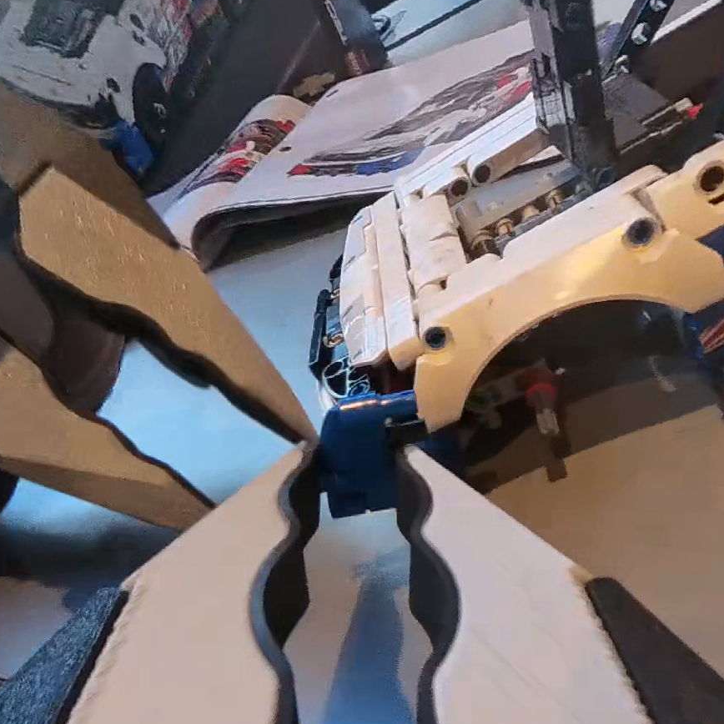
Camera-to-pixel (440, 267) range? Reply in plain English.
18.9 cm, roughly.
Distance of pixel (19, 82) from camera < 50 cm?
No.
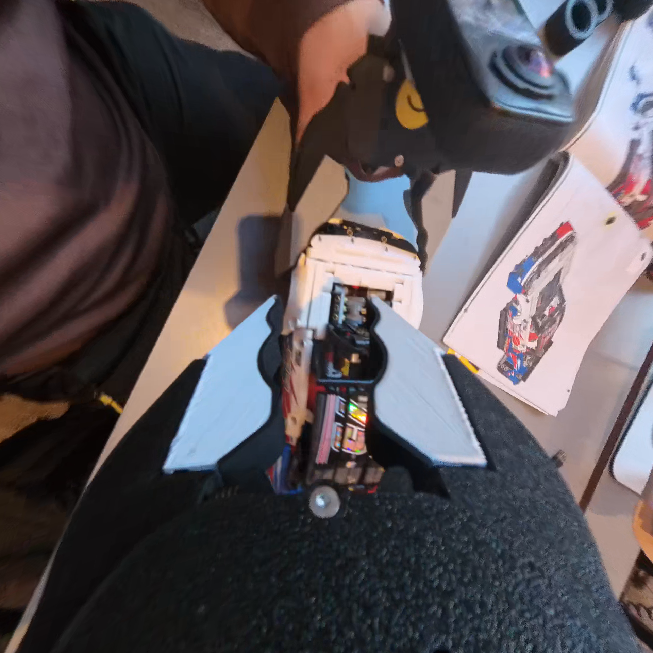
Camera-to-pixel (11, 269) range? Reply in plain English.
17.9 cm, roughly.
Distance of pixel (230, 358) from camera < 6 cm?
No.
